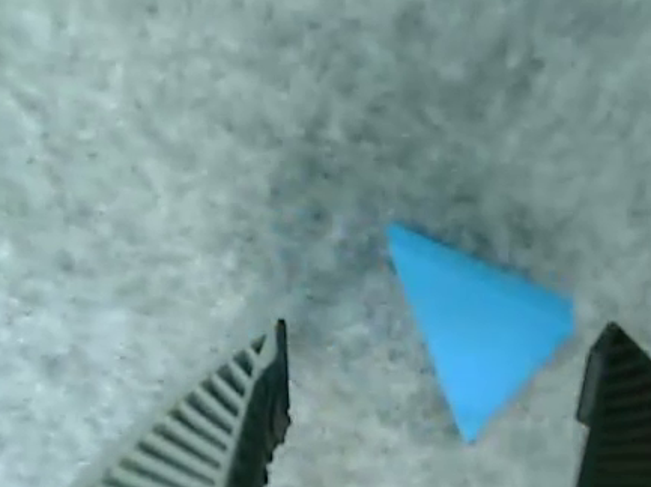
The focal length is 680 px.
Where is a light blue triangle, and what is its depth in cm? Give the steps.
Position in the image: (480, 325)
Edges: (422, 336), (546, 288)
Apparent span = √((546 − 422)² + (336 − 288)²) = 133 px
Real span ≈ 2.0 cm
Depth = focal length × real span / apparent span = 680 × 2.0 / 133 = 10.2 cm
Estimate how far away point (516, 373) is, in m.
0.107
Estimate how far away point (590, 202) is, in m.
0.095
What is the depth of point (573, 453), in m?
0.126
